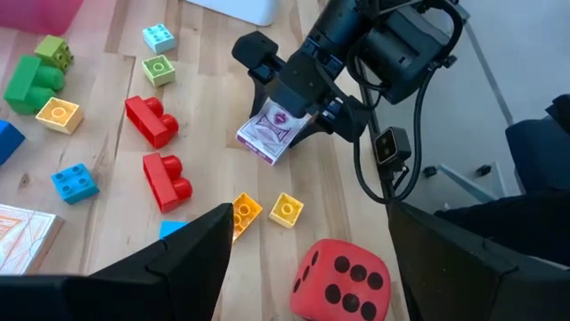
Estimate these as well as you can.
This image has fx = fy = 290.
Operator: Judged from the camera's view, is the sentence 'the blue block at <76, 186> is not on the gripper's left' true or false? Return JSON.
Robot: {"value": "false"}
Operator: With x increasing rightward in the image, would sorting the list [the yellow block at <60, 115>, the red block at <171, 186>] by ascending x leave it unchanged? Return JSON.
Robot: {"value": "yes"}
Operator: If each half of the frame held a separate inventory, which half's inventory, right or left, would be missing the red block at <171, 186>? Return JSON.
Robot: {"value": "right"}
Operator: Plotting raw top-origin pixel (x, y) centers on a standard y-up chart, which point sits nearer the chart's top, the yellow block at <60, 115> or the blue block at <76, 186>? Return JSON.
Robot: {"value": "the blue block"}
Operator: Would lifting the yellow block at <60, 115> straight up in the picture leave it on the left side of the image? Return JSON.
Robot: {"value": "yes"}
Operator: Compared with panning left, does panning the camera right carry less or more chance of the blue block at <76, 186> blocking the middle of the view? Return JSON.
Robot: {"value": "less"}
